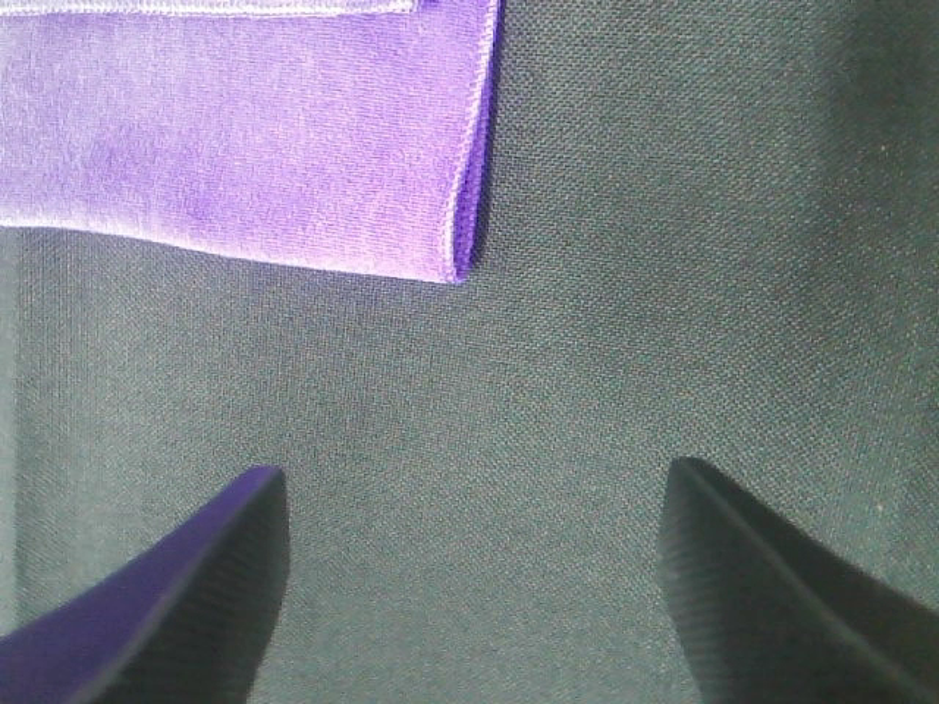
The towel seen at (301, 132) sits 25.2 centimeters from the camera.
Relative to where the gripper currently aims, the towel seen at (301, 132) lies 5.4 centimeters to the left and 4.4 centimeters up.
